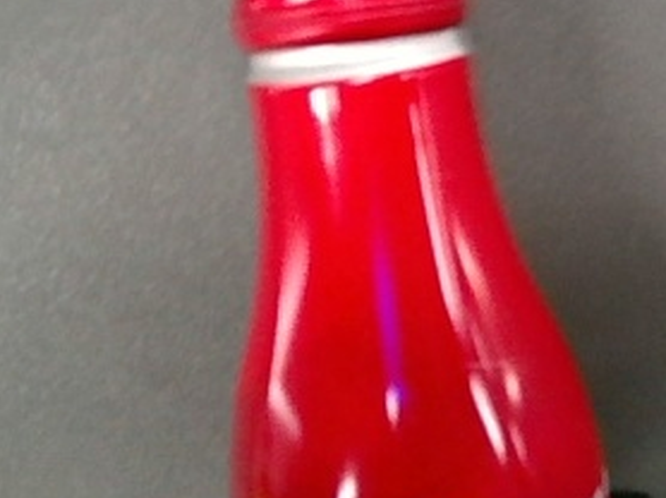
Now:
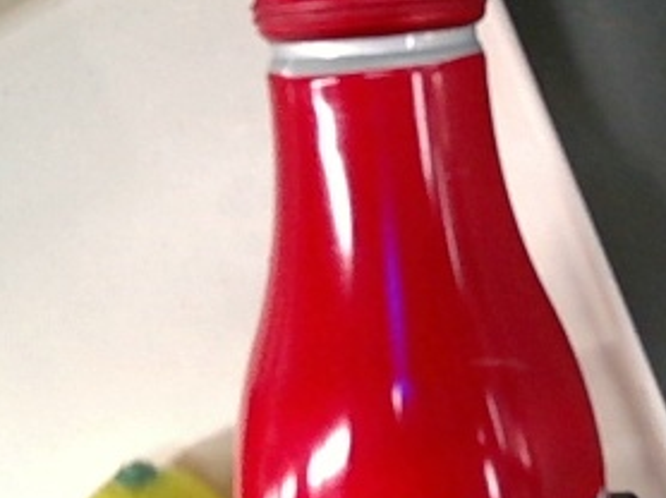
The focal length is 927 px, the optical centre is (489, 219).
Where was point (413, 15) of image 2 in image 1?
moved
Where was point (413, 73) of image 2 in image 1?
moved
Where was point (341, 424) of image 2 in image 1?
moved
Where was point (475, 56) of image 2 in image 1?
moved
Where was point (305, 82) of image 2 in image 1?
moved
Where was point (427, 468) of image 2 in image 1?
moved
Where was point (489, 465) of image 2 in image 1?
moved
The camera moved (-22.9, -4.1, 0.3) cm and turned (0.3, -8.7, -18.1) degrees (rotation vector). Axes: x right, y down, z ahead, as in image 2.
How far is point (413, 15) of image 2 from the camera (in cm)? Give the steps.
Same point in image 1: it moved, so can't triangulate
Depth ≈ 10.5 cm
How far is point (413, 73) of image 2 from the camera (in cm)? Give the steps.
Same point in image 1: it moved, so can't triangulate
Depth ≈ 10.5 cm
